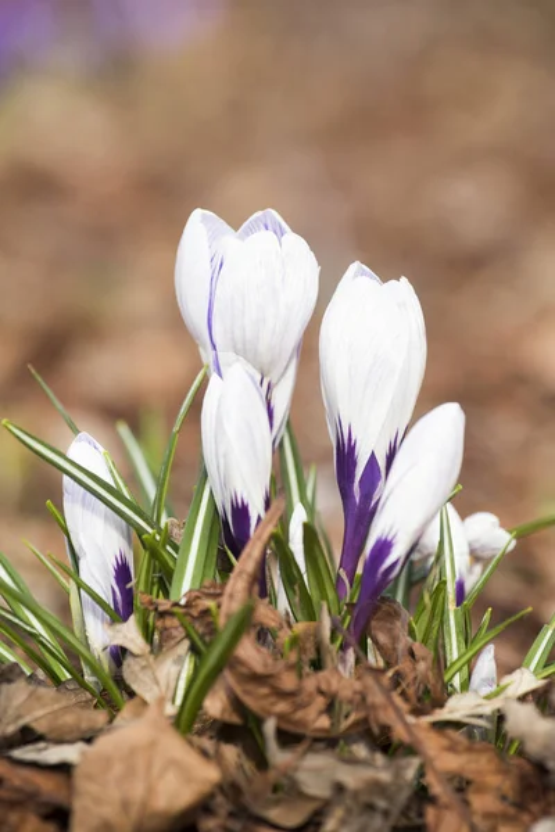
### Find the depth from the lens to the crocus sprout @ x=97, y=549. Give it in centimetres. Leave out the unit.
42.6

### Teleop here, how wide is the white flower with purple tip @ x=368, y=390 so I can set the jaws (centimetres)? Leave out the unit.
2.3

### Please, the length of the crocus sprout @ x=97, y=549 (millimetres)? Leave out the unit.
63

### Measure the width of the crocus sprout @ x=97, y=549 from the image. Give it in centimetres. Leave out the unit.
1.5

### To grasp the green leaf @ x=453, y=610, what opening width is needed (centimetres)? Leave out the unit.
0.5

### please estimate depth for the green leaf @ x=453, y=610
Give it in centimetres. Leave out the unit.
43.6

